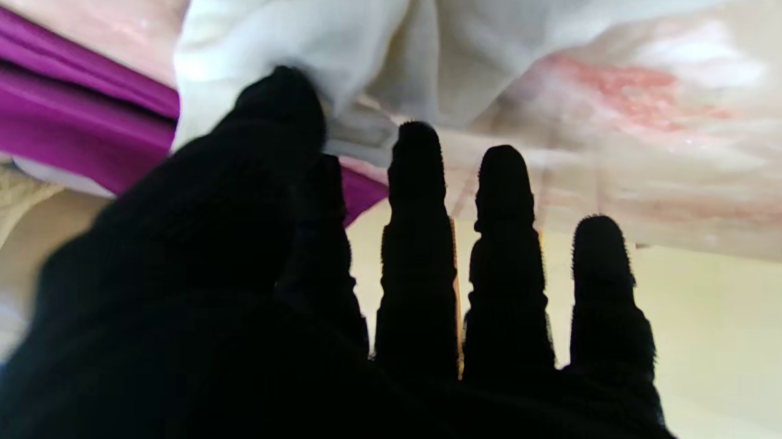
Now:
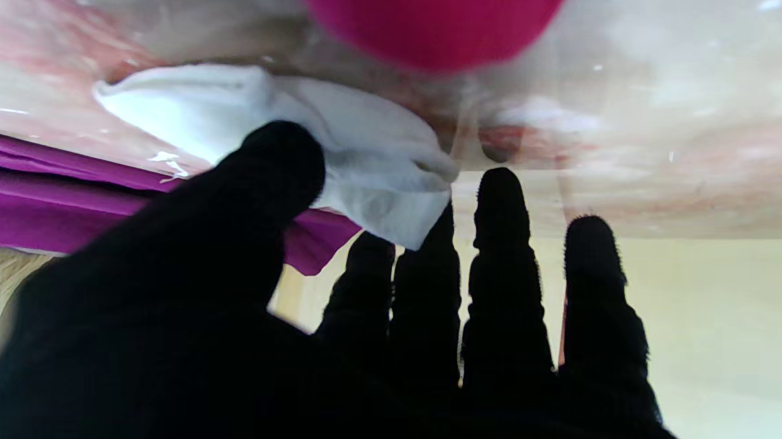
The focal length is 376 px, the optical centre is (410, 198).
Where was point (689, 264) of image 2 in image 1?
[736, 284]
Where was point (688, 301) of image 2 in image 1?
[729, 323]
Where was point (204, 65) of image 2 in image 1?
out of view
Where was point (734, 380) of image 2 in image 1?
[766, 414]
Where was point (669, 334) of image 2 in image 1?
[702, 355]
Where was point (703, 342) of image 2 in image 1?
[739, 369]
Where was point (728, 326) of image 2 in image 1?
[769, 356]
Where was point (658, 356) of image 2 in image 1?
[686, 377]
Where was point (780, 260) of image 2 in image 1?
out of view
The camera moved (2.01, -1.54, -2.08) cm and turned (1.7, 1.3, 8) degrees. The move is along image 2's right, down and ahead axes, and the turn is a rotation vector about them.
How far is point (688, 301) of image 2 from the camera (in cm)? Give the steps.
Same point in image 1: (729, 323)
Lens distortion: small
Without the rotation = (729, 323) rotated by (-1.7, -1.3, -8) degrees = (732, 288)
Shift in x = 732 - 688 = 44 px
Pixels from centre = 732 - 410 = 322 px
Depth = (focal length * move right - pixels from centre * move ahead) / shift = (376 * 2.01 - 322 * (-2.08)) / 44 = (755.76 - (-669.76)) / 44 = 1425.52 / 44 = 32.4 cm
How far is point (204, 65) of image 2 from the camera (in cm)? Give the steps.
Same point in image 1: out of view, so can't triangulate
Depth by eye: about 9.2 cm
